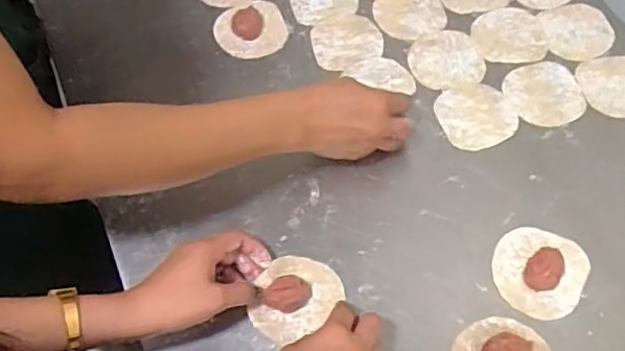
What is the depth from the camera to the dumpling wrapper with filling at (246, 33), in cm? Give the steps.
Opposite edges: (212, 29), (289, 30)
True size across the view ≈ 8.7 cm
Apparent size = √((289 − 212)² + (30 − 29)²) = 77 px
Focal length ≈ 620 px
Depth = focal length × true size ÷ apparent size = 620 × 8.7 ÷ 77 = 70.1 cm
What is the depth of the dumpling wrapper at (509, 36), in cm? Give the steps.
Opposite edges: (470, 36), (545, 36)
True size across the view ≈ 8.4 cm
Apparent size = 545 − 470 = 75 px
Depth = focal length × true size ÷ apparent size = 620 × 8.4 ÷ 75 = 69.4 cm
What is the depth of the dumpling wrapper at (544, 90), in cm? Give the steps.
Opposite edges: (503, 94), (582, 94)
True size across the view ≈ 8.4 cm
Apparent size = 582 − 503 = 79 px
Depth = focal length × true size ÷ apparent size = 620 × 8.4 ÷ 79 = 65.9 cm
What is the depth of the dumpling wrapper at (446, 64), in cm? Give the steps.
Opposite edges: (407, 62), (485, 62)
True size across the view ≈ 8.6 cm
Apparent size = 485 − 407 = 78 px
Depth = focal length × true size ÷ apparent size = 620 × 8.6 ÷ 78 = 68.4 cm
